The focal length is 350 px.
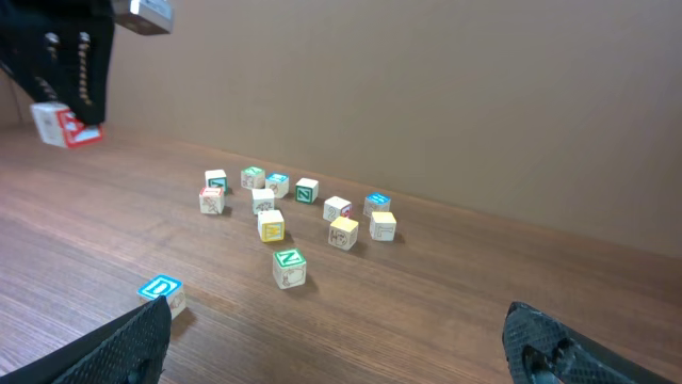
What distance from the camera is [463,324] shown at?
35.3 cm

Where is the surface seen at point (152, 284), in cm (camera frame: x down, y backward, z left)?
(8.8, -32.3, 17.4)

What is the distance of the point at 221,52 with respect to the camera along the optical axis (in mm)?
684

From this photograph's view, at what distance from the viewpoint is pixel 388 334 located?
0.333m

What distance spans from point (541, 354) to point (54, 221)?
0.571 m

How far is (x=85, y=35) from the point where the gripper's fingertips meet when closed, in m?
0.266

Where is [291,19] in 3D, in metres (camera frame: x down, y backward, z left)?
(-0.302, -0.608, 0.082)

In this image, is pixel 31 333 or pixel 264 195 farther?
pixel 264 195

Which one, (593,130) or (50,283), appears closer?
(50,283)

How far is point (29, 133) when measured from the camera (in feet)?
2.498

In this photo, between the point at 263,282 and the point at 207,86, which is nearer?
the point at 263,282

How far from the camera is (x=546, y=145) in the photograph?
0.527 m

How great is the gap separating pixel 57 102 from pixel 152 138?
59.0cm

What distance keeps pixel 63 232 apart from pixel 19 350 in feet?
0.637

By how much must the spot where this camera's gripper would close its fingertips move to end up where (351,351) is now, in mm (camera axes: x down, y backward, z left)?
(110, -216, -12)

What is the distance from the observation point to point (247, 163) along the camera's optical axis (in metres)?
0.707

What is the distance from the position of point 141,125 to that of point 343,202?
61.3 centimetres

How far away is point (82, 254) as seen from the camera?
0.401 meters

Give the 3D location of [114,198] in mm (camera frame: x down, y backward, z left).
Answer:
(12, -528, 343)

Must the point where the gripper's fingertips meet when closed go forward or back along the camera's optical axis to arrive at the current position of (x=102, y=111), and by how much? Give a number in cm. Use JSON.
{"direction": "forward", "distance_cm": 17.0}

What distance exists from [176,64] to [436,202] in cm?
60.9

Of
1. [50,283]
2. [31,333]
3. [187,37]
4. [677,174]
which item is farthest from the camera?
[187,37]

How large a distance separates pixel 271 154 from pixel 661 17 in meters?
0.634

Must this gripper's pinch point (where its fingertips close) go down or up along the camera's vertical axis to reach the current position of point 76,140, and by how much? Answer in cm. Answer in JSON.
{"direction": "up", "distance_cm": 7.4}

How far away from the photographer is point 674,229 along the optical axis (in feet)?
1.646

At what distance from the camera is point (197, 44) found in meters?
0.697

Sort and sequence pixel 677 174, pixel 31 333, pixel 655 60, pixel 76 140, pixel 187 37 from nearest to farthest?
pixel 76 140
pixel 31 333
pixel 655 60
pixel 677 174
pixel 187 37
